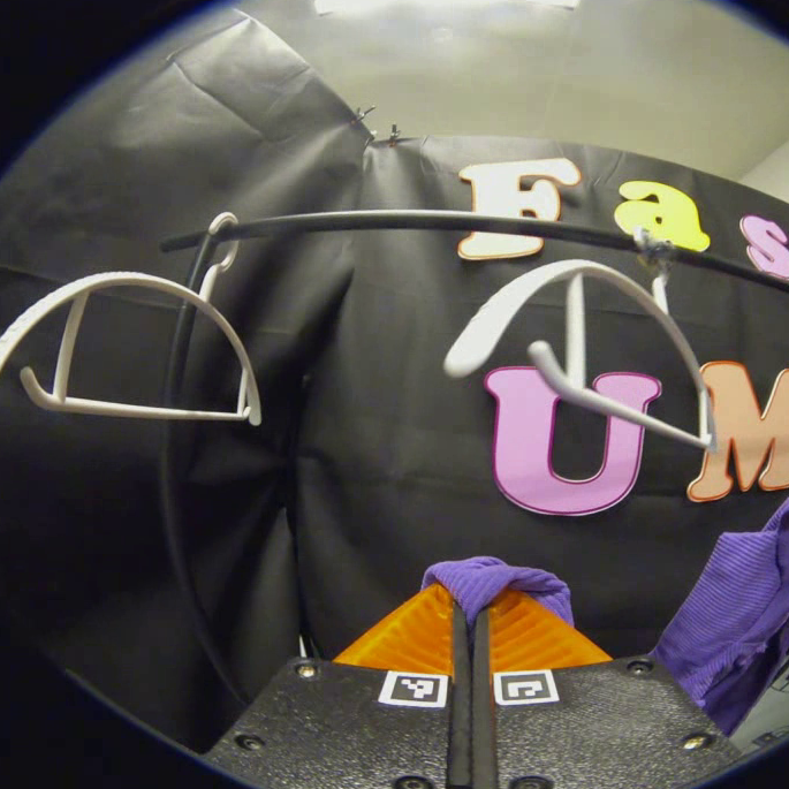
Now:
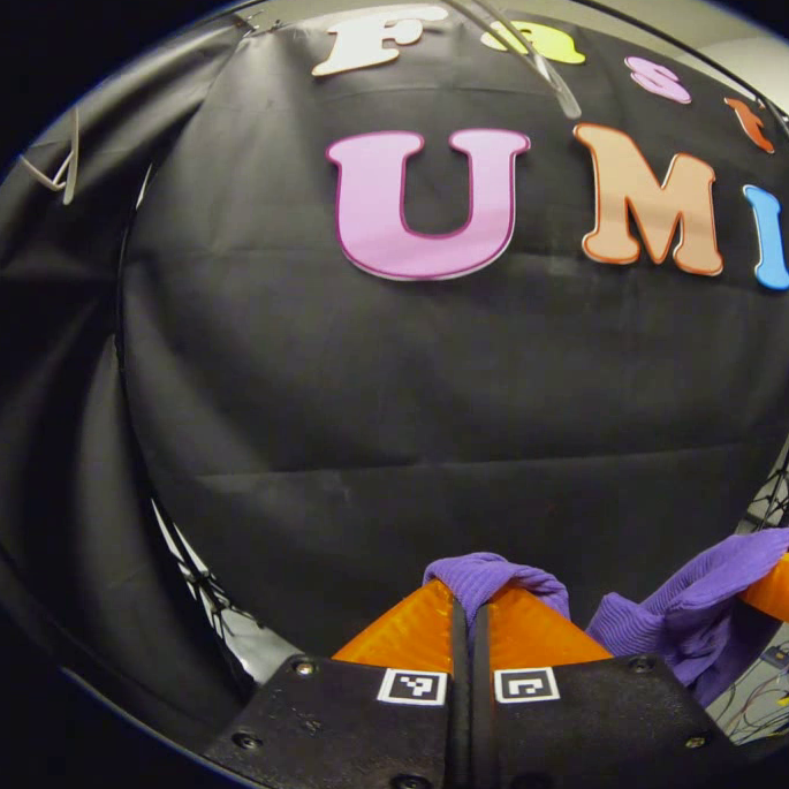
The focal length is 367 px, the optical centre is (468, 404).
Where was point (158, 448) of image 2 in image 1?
[319, 605]
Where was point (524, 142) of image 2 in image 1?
[656, 388]
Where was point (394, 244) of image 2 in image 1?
[540, 484]
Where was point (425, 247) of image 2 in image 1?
[565, 488]
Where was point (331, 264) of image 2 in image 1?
[487, 494]
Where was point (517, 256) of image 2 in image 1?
[636, 498]
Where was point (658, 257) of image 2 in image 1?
[746, 486]
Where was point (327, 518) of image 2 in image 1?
hidden
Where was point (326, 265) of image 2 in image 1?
[483, 495]
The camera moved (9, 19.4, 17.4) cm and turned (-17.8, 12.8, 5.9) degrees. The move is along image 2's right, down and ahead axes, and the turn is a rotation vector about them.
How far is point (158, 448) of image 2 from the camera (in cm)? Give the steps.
In image 1: (319, 605)
Lens distortion: too large to triangulate
Estimated depth: about 38.1 cm
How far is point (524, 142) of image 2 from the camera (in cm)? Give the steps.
In image 1: (656, 388)
Lens distortion: too large to triangulate
Estimated depth: about 39.9 cm
